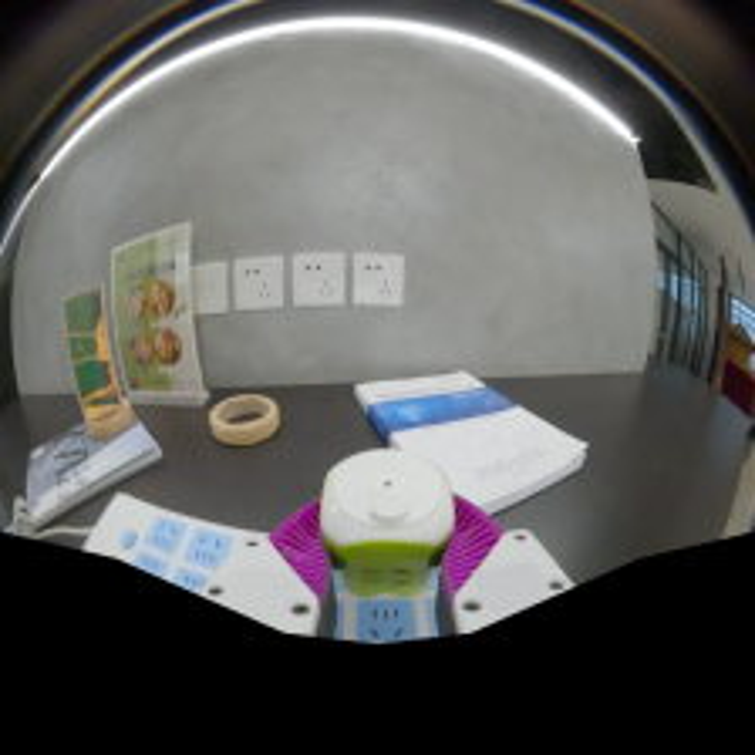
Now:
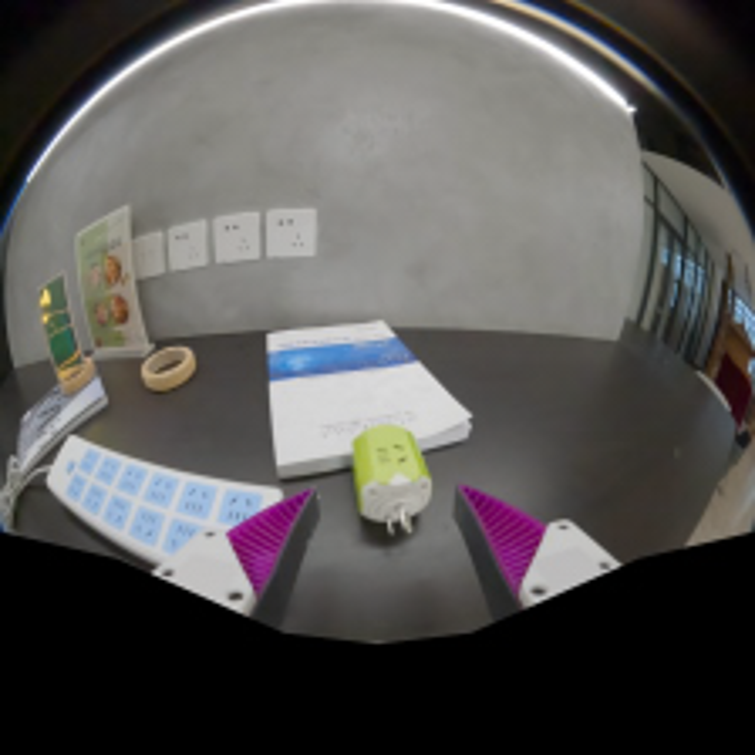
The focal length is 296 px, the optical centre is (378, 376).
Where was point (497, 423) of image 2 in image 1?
[595, 450]
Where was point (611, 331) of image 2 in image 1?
[639, 363]
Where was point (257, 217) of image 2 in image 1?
[342, 259]
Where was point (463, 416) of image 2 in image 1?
[580, 447]
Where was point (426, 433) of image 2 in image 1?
[559, 465]
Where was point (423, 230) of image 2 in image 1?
[497, 282]
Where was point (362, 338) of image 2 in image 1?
[455, 388]
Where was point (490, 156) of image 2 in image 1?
[545, 210]
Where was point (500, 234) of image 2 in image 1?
[556, 284]
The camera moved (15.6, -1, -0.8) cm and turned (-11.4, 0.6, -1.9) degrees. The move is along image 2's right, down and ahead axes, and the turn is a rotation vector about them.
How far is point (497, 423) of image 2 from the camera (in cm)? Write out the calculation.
Match in image 1: (595, 450)
Lens distortion: too large to triangulate
Depth ≈ 35.9 cm
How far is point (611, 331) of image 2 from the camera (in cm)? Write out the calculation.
Match in image 1: (639, 363)
Lens distortion: too large to triangulate
Depth ≈ 68.5 cm
